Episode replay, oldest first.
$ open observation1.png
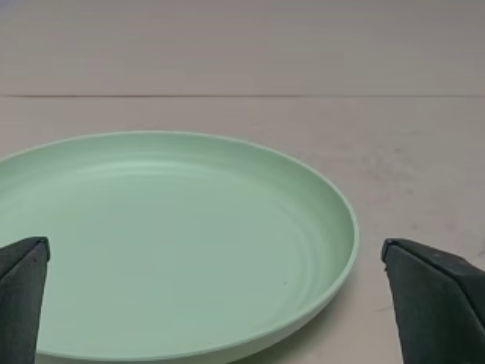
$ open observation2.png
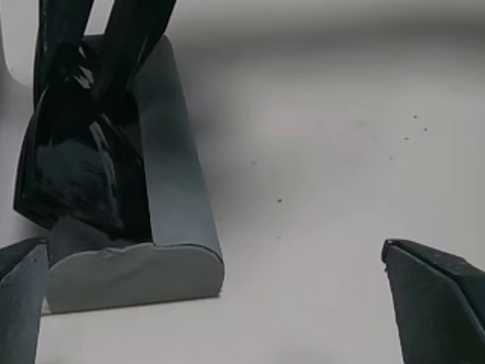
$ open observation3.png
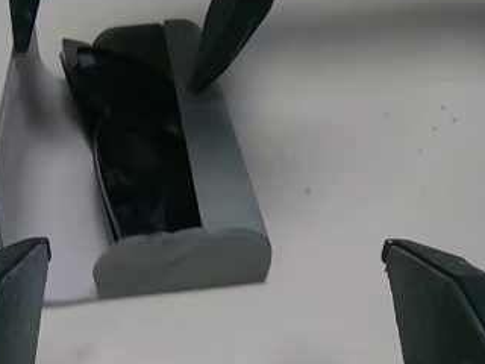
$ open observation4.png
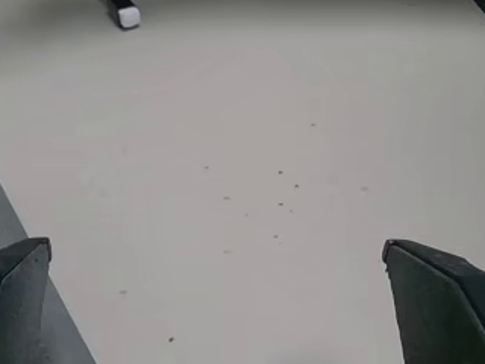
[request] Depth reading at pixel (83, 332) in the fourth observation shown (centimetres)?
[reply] 18.6 cm
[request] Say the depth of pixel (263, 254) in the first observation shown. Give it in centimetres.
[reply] 27.4 cm
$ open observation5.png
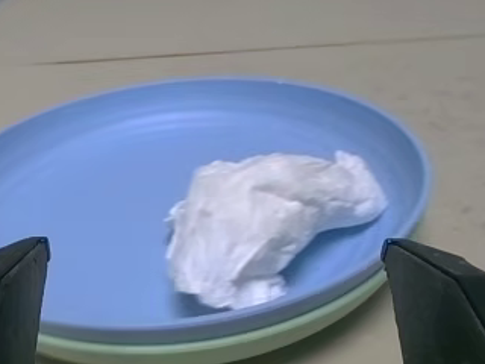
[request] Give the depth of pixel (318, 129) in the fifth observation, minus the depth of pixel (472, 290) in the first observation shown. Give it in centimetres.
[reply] 18.5 cm
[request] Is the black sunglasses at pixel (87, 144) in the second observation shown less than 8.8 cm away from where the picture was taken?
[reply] no
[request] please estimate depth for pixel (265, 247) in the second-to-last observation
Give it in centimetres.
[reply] 21.2 cm
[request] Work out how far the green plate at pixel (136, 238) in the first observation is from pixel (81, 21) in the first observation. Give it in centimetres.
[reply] 60.3 cm
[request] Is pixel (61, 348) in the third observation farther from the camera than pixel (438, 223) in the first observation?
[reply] no
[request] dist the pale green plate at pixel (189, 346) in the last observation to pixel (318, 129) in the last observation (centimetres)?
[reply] 14.6 cm
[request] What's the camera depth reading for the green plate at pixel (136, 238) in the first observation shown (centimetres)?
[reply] 28.5 cm
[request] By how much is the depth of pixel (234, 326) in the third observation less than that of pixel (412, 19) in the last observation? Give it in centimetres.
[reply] 33.5 cm
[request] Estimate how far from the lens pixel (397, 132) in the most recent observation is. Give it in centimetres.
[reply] 25.4 cm
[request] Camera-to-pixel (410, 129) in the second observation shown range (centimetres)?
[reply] 27.8 cm
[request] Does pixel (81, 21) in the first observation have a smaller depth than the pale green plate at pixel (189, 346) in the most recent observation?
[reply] no
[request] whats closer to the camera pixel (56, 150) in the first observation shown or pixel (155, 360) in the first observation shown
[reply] pixel (155, 360) in the first observation shown
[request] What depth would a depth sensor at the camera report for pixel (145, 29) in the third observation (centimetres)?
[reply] 28.9 cm
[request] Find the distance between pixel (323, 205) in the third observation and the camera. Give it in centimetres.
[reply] 23.2 cm
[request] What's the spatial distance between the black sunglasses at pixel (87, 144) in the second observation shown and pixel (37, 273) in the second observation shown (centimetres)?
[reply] 9.6 cm
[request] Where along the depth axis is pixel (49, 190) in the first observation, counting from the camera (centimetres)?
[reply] 32.0 cm
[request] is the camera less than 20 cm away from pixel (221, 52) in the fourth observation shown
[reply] no
